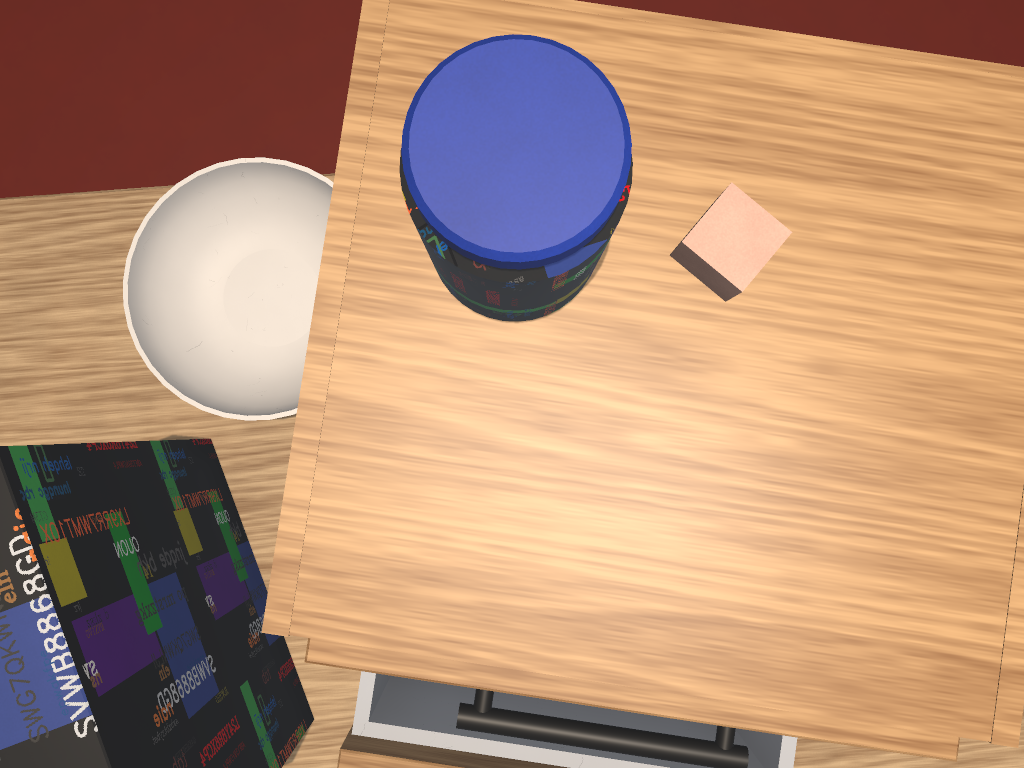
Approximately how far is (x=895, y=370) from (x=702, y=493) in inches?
3.26

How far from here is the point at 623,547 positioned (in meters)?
0.359

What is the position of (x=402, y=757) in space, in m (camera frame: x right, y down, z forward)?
(-0.056, 0.193, 0.518)

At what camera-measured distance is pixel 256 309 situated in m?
0.672

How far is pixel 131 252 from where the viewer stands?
627 mm

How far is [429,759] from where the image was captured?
1.709ft

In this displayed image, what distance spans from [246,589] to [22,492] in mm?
245

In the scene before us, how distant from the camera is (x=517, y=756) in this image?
54.2 cm

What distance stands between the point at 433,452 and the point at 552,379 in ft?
0.165

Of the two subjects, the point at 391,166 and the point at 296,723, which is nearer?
the point at 391,166

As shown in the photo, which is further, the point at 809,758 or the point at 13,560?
the point at 809,758

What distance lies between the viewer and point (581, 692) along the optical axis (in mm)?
368

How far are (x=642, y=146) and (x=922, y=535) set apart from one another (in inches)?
6.79

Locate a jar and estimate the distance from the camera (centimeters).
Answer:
(516, 173), 24.2 centimeters

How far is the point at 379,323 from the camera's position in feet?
1.189

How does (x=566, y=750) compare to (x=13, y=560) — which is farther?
(x=566, y=750)

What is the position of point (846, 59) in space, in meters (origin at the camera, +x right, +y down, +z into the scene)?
(0.122, -0.119, 0.367)

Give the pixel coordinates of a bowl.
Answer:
(230, 285)

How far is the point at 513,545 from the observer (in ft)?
1.177
